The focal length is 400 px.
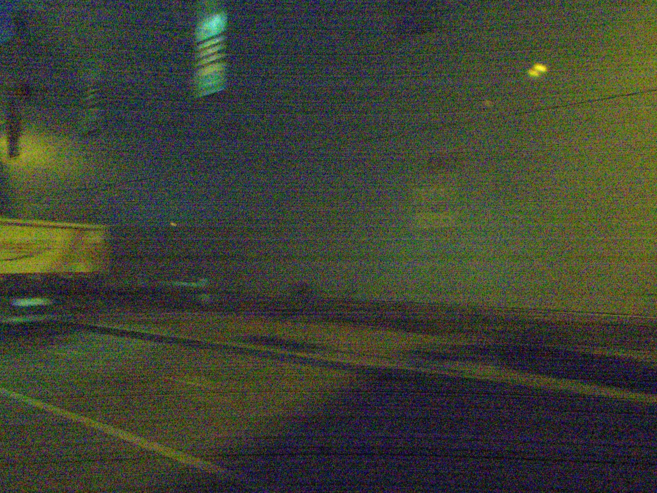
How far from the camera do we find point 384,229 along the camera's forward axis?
31.5 feet

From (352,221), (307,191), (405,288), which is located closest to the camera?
(405,288)

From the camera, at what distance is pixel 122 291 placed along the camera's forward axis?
13.9 metres

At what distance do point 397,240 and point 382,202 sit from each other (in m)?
0.95

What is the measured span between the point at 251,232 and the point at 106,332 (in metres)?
4.69

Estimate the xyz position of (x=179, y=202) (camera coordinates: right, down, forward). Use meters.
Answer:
(-4.96, -1.40, 13.43)

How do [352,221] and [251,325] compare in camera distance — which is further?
[352,221]

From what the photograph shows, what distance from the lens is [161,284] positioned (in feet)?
45.8

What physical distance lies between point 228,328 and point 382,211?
4380 millimetres

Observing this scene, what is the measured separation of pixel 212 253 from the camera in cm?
1262

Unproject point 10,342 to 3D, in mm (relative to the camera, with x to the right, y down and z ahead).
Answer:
(-5804, 1685, 7335)

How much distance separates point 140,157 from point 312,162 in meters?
7.51

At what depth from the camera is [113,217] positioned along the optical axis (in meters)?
15.4

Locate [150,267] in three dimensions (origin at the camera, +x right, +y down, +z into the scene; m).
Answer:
(-6.32, 0.72, 14.27)

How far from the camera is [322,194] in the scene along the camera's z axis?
10.5 meters

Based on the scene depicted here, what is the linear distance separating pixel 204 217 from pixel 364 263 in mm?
5802

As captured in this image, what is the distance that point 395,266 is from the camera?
31.0 ft

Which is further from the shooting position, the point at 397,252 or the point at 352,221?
the point at 352,221

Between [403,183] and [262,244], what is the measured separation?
4.46m

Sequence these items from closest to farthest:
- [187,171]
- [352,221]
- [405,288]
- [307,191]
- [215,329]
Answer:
1. [215,329]
2. [405,288]
3. [352,221]
4. [307,191]
5. [187,171]

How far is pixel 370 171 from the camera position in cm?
976

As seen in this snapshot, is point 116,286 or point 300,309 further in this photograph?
point 116,286

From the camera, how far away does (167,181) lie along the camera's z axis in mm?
13747
